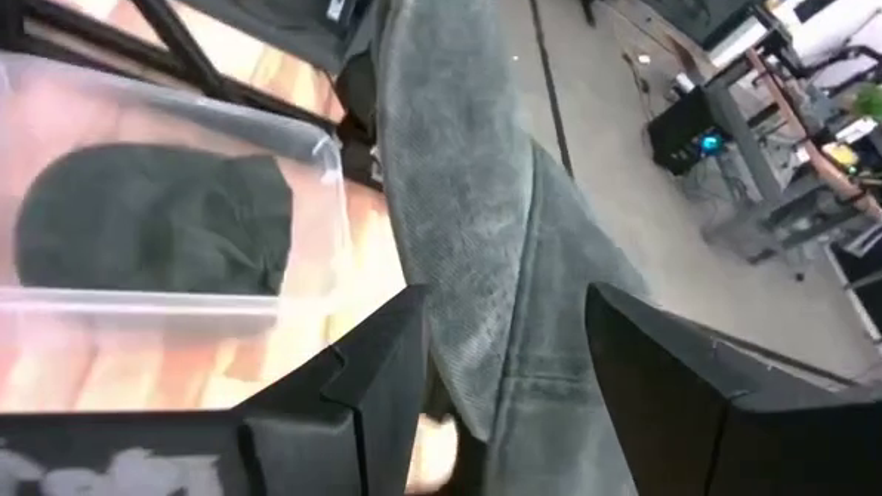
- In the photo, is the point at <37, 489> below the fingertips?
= yes
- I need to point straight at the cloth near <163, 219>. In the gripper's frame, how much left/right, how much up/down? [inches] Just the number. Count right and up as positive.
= [-10.1, -2.9]
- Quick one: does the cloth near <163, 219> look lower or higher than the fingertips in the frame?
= higher
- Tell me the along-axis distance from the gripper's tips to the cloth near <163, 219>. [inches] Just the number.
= 10.3
